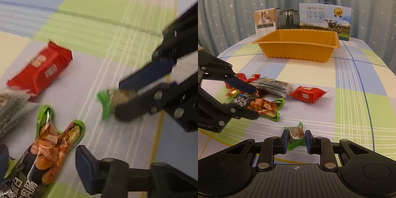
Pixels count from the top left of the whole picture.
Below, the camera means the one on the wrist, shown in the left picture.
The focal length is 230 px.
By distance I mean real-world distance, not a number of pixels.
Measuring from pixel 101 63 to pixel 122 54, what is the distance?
3.0cm

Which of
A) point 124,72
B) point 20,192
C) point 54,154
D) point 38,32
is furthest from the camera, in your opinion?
point 38,32

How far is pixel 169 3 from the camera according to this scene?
347 mm

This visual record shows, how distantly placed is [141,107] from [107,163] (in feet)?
0.29

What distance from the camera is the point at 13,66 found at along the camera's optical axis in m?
0.24

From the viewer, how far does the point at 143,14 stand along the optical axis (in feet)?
1.05

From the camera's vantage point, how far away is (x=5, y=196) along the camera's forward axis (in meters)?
0.14

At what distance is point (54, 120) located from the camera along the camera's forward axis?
200mm

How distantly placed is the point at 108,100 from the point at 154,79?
0.05 metres

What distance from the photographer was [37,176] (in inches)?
5.89

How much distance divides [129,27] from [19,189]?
240 mm

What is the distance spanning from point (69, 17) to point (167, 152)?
0.22 meters

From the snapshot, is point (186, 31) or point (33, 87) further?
point (33, 87)

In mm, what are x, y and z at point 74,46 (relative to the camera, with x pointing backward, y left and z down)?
(-270, 29, -63)

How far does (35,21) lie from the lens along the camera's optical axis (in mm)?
301

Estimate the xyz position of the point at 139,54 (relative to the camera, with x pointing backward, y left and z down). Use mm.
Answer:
(-266, -49, -51)

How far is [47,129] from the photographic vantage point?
177 millimetres

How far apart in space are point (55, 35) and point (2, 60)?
74 mm

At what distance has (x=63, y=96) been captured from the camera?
22.2 cm

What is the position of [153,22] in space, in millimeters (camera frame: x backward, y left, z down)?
(-308, -81, -105)

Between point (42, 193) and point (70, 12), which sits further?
point (70, 12)

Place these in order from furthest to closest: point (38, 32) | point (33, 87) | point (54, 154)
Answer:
1. point (38, 32)
2. point (33, 87)
3. point (54, 154)
